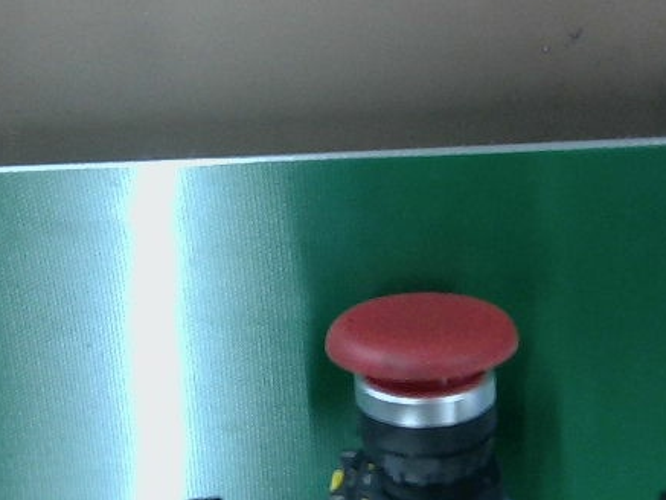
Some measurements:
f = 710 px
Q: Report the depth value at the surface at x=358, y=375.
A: Around 6.1 in.
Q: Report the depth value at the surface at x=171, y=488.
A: Around 7.2 in.
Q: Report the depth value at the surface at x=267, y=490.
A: Around 7.1 in.
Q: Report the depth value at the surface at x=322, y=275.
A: Around 6.6 in.
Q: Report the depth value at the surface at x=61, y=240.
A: Around 6.9 in.
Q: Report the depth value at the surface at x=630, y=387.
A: Around 6.4 in.
